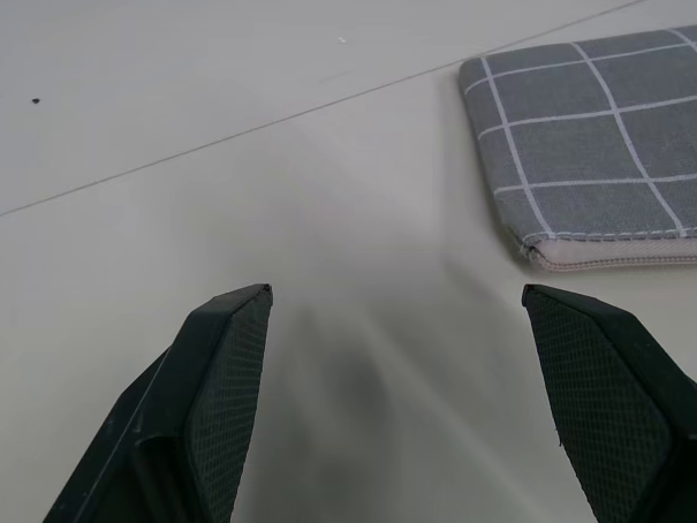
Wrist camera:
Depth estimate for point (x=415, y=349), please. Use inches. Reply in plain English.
The distance between the lens and point (x=415, y=349) is 5.1 in.
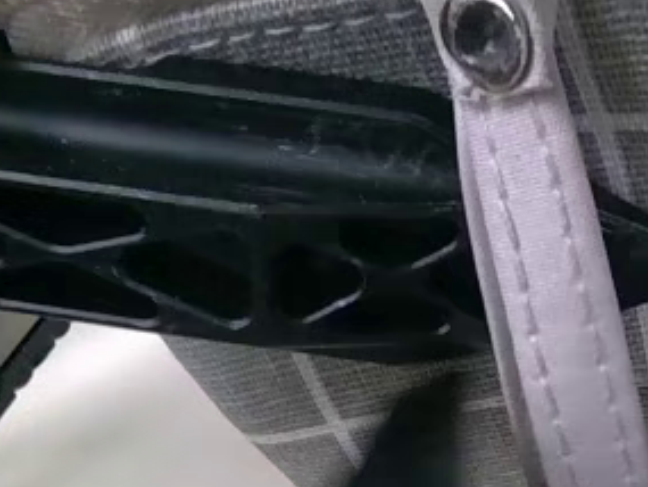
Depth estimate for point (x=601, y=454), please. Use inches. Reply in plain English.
The distance between the lens and point (x=601, y=454) is 3.0 in.
